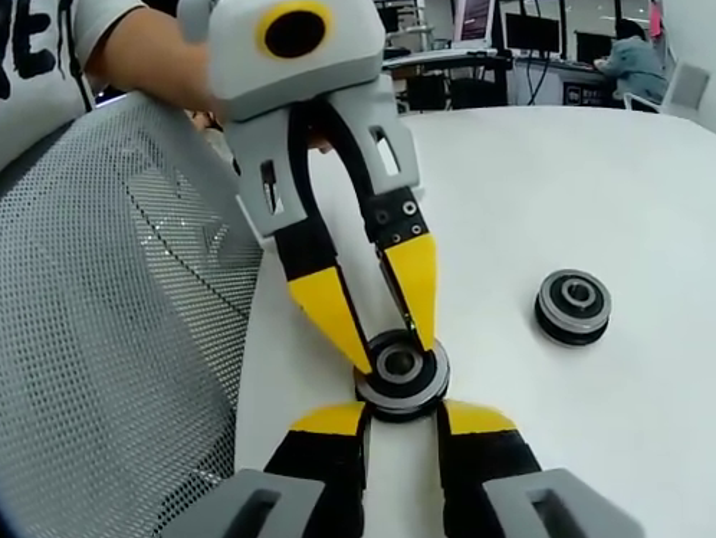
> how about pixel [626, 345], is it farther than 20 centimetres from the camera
Nope.
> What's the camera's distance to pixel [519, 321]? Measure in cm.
Roughly 14.3 centimetres.
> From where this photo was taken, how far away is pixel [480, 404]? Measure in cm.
Roughly 11.7 centimetres.
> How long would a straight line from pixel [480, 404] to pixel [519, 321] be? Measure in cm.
Roughly 5.3 centimetres.
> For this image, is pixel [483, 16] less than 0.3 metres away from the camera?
Nope.
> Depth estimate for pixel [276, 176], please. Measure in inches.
Roughly 4.8 inches.
